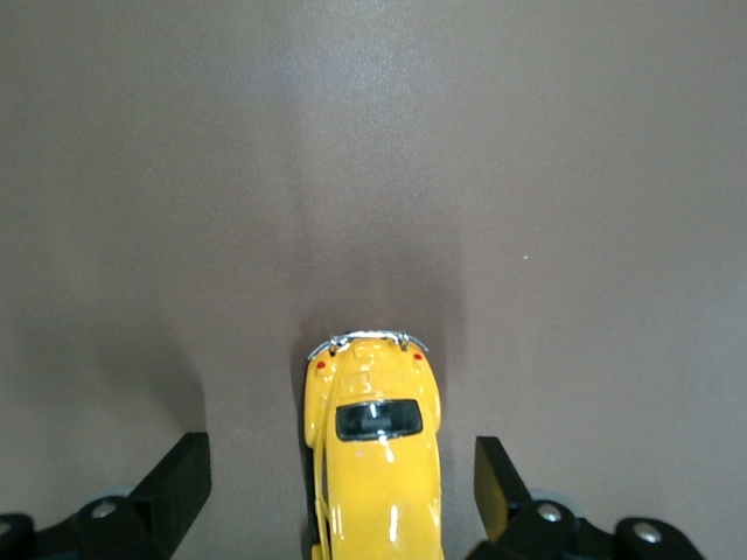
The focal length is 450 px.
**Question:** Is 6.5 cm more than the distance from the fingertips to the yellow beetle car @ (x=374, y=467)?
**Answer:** Yes.

